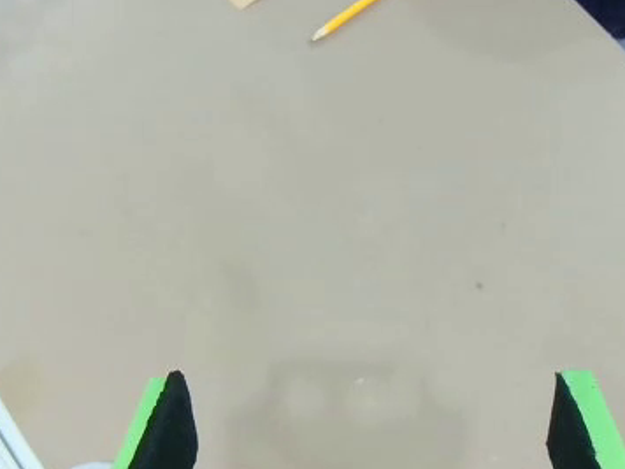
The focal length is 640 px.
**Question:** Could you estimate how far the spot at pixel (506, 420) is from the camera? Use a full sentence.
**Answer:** Along the camera's viewing axis, the spot at pixel (506, 420) is 17.0 inches out.

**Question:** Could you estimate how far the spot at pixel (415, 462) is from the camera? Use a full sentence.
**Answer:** Along the camera's viewing axis, the spot at pixel (415, 462) is 16.8 inches out.

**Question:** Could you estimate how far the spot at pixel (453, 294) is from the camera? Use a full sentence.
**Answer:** Along the camera's viewing axis, the spot at pixel (453, 294) is 18.0 inches out.

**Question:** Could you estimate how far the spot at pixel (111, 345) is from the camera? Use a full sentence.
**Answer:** Along the camera's viewing axis, the spot at pixel (111, 345) is 17.8 inches out.

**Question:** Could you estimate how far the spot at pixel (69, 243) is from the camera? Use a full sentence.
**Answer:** Along the camera's viewing axis, the spot at pixel (69, 243) is 18.6 inches out.

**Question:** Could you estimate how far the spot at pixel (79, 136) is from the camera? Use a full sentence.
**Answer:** Along the camera's viewing axis, the spot at pixel (79, 136) is 19.5 inches out.

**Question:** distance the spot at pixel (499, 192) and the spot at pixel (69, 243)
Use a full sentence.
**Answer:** The distance of the spot at pixel (499, 192) from the spot at pixel (69, 243) is about 13.2 inches.

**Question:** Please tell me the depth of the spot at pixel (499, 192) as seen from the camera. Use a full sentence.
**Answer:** The camera depth at the spot at pixel (499, 192) is 18.8 inches.

